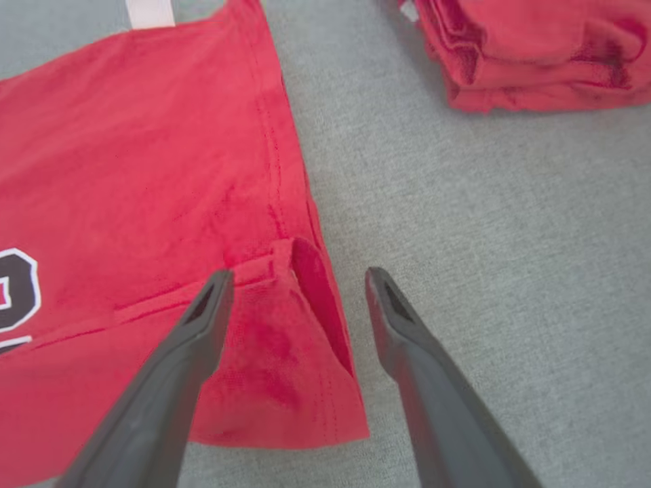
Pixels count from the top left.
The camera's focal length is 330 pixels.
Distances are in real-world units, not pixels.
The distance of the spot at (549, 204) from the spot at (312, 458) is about 164 mm.
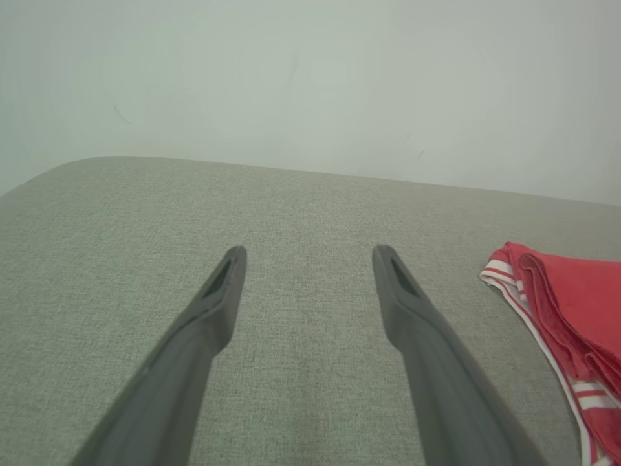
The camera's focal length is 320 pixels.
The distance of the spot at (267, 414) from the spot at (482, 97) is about 660 mm.
